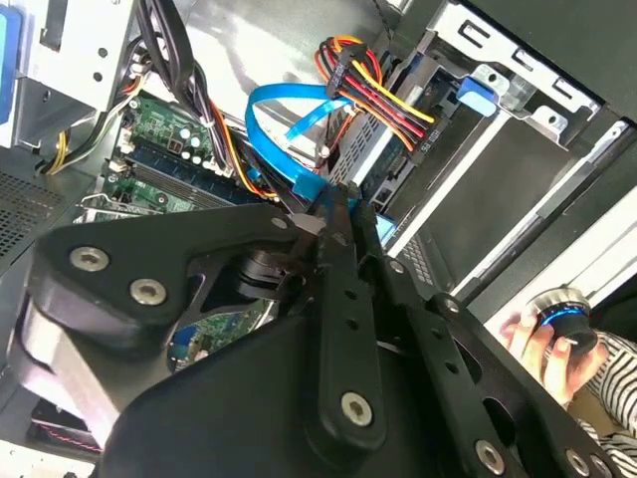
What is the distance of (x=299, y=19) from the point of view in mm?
289

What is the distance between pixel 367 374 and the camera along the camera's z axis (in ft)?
0.232

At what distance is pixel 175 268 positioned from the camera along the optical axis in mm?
78

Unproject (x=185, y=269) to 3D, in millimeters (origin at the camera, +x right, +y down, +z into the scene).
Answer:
(-26, 6, 80)

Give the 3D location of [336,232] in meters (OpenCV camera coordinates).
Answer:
(0.006, -0.001, 0.122)

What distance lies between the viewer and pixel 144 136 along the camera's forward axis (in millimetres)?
318

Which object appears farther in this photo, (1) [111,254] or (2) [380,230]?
(2) [380,230]

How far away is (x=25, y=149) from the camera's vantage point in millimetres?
331

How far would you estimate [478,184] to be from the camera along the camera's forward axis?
0.886ft

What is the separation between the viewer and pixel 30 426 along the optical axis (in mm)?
306

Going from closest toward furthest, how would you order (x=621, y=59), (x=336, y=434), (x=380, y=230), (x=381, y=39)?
(x=336, y=434) → (x=621, y=59) → (x=380, y=230) → (x=381, y=39)

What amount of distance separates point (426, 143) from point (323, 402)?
0.458 feet

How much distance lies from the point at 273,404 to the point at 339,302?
2.8 cm

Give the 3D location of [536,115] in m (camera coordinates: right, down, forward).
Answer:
(0.097, -0.054, 0.172)

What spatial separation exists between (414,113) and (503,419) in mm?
125

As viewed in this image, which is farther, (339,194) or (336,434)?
(339,194)

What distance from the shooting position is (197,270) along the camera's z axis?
0.090 m

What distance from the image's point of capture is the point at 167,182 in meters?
0.319

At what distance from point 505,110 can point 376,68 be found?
7.4cm

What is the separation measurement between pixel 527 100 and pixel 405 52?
0.065 meters

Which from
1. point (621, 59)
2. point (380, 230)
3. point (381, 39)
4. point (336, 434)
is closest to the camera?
point (336, 434)

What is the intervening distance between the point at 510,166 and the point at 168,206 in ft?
0.912

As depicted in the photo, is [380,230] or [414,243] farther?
[414,243]
